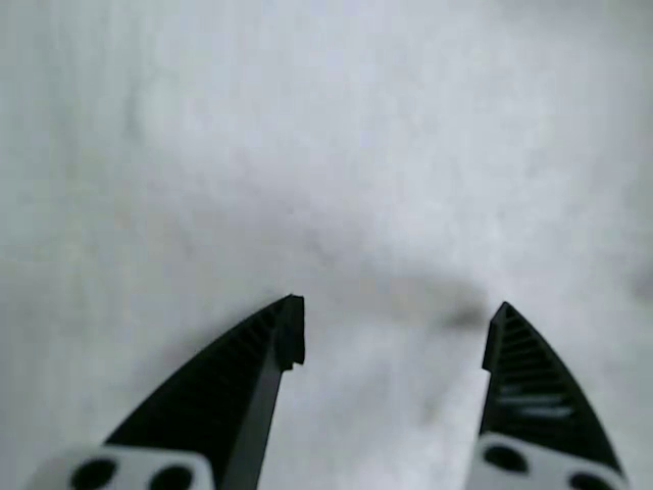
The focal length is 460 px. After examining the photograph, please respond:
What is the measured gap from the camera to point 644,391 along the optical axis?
0.431 ft

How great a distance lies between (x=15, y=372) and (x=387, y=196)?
11.9 cm

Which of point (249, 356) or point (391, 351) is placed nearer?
point (249, 356)

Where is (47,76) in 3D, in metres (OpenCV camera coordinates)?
(-0.078, -0.047, 0.129)

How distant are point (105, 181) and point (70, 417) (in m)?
0.070

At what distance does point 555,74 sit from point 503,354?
0.259 ft

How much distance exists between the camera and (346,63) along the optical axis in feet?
0.419

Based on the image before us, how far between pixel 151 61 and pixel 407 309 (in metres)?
0.100

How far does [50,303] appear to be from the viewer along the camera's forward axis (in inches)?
5.27

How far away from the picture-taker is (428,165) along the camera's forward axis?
0.129 metres

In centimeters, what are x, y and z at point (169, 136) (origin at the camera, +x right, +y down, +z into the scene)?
(-4.4, -3.0, 13.0)

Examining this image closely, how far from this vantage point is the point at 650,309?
0.427 feet

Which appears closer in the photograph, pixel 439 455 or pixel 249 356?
pixel 249 356

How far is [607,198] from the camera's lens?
129 millimetres

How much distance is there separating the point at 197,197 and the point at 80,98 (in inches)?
1.67

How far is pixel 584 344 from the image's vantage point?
13.2 cm

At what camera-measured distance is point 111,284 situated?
133 millimetres

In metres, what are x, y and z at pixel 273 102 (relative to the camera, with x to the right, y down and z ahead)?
(-0.015, -0.040, 0.128)

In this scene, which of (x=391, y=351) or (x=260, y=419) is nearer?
(x=260, y=419)

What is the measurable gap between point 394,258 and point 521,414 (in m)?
0.055

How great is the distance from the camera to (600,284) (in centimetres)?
13.0
